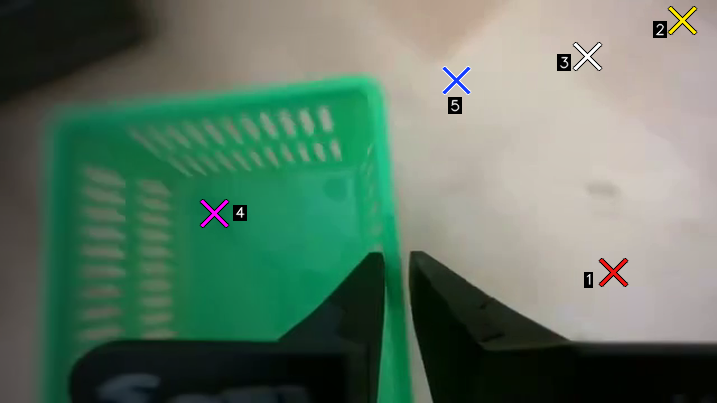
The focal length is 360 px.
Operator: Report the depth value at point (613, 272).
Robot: 15.1cm
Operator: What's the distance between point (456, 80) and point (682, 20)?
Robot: 10.0cm
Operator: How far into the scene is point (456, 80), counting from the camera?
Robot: 17.2cm
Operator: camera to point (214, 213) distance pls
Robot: 17.4cm
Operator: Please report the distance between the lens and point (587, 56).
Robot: 16.3cm
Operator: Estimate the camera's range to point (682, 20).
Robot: 15.9cm
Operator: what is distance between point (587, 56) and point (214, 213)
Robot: 18.9cm
